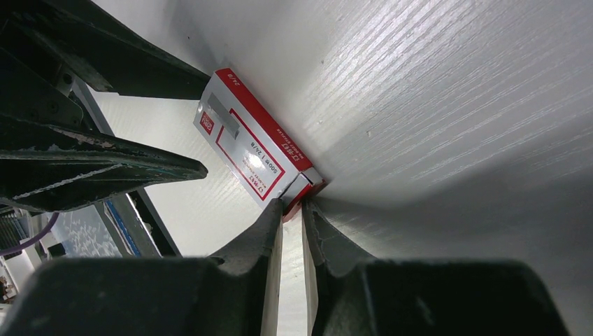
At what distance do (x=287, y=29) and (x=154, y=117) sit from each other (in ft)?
0.47

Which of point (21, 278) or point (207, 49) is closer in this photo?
point (207, 49)

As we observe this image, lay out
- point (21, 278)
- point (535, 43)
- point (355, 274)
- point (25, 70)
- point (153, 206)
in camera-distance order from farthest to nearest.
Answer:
point (21, 278), point (153, 206), point (25, 70), point (535, 43), point (355, 274)

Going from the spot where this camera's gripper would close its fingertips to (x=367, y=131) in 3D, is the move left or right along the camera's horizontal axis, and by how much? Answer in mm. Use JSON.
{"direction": "right", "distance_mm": 30}

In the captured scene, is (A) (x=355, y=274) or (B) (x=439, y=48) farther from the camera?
(B) (x=439, y=48)

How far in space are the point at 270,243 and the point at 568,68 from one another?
92 millimetres

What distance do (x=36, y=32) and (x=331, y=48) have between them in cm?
12.7

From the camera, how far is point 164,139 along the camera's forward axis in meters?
0.23

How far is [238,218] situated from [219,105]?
0.08 m

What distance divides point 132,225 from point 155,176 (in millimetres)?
225

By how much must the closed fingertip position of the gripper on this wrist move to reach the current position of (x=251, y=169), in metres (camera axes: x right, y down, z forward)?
(-0.021, -0.017, 0.006)

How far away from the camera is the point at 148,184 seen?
15.2cm

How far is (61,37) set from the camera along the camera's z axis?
0.424ft

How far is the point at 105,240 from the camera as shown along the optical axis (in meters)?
0.41

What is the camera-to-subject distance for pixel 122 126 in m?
0.27

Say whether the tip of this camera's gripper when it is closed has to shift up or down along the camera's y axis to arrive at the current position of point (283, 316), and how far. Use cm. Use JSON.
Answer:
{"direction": "down", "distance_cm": 8.0}

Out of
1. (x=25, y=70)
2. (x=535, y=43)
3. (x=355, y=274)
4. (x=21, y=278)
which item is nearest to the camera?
(x=355, y=274)

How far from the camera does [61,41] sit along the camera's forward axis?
13.1 cm

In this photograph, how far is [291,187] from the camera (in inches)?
5.60

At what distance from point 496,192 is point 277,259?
76mm

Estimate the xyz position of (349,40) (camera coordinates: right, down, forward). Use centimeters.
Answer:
(2.0, -4.8, 11.2)

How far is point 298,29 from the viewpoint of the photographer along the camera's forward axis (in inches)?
4.87

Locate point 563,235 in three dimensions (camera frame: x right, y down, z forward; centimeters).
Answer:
(8.0, 2.0, 8.9)

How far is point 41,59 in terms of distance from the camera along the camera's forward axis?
0.495ft

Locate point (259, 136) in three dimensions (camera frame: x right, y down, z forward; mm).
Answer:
(-17, -15, 145)

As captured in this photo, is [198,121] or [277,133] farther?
[198,121]

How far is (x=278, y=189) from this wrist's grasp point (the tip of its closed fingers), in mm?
10
